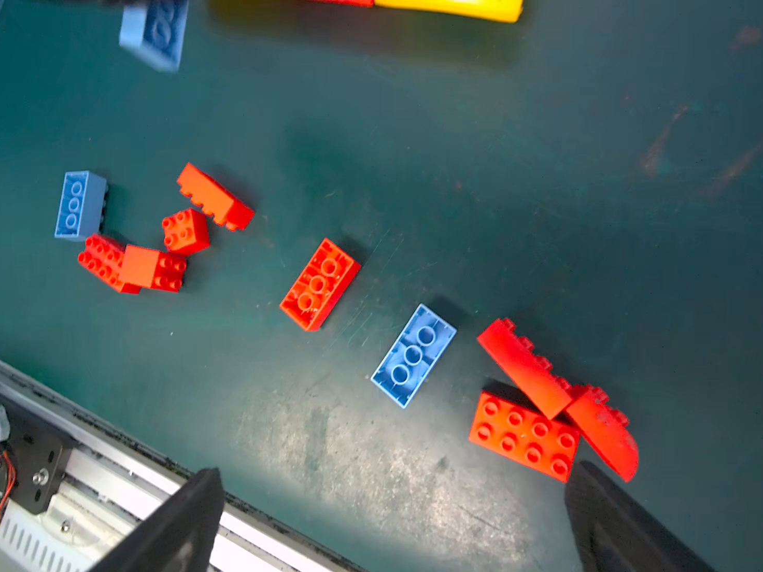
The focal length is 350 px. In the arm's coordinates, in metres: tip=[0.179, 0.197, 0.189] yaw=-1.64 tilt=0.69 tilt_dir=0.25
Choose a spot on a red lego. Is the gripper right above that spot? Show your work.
Red lego: at (329, 273)
Going straight down, the gripper lands at: (434, 405)
Error right in the image ~ -0.080 m
Error up in the image ~ 0.097 m
Image right, in the arm's axes = (cos(yaw), sin(yaw)) = (cos(-1.64), sin(-1.64)) = (-0.069, -0.998)
Image up, in the arm's axes = (-sin(yaw), cos(yaw)) = (0.998, -0.069)
Move = error right * image right + error up * image up = -0.080 * (-0.069, -0.998) + 0.097 * (0.998, -0.069) = (0.102, 0.073) m
Goal = tip + move = (0.179, 0.197) + (0.102, 0.073) = (0.281, 0.270) m
Distance to move = sqrt(0.102**2 + 0.073**2) = 0.125 m
Lined up (within 0.02 m)? 0.125 >= 0.02, so no
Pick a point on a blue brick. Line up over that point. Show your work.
Blue brick: at (398, 376)
Going straight down, the gripper lands at: (434, 405)
Error right in the image ~ -0.025 m
Error up in the image ~ 0.020 m
Image right, in the arm's axes = (cos(yaw), sin(yaw)) = (cos(-1.64), sin(-1.64)) = (-0.069, -0.998)
Image up, in the arm's axes = (-sin(yaw), cos(yaw)) = (0.998, -0.069)
Move = error right * image right + error up * image up = -0.025 * (-0.069, -0.998) + 0.020 * (0.998, -0.069) = (0.022, 0.024) m
Goal = tip + move = (0.179, 0.197) + (0.022, 0.024) = (0.201, 0.221) m
Distance to move = sqrt(0.022**2 + 0.024**2) = 0.033 m
Lined up to begin with (within 0.02 m)? 0.033 >= 0.02, so no
